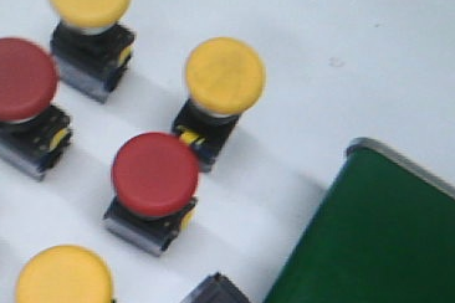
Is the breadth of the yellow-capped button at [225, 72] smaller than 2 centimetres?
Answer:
No.
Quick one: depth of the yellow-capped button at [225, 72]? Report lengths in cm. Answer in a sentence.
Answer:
The yellow-capped button at [225, 72] sits about 28 centimetres away.
